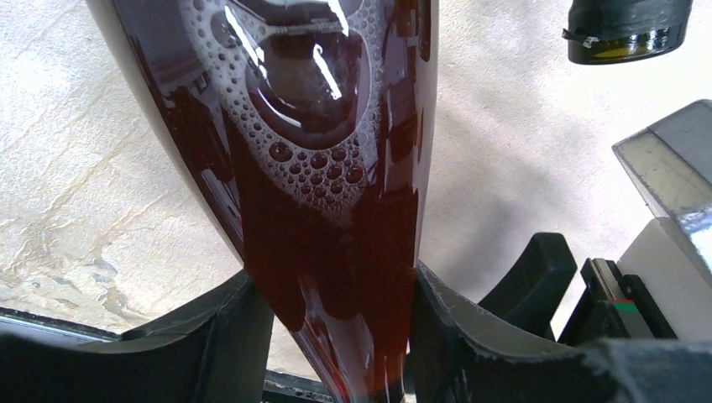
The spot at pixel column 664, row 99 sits 19.5 cm from the camera.
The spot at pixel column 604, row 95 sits 18.5 cm from the camera.
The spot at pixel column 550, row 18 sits 15.9 cm from the camera.
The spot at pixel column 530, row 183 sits 20.0 cm from the camera.
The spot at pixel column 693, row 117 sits 8.8 cm from the camera.
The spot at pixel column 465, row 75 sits 16.2 cm from the camera.
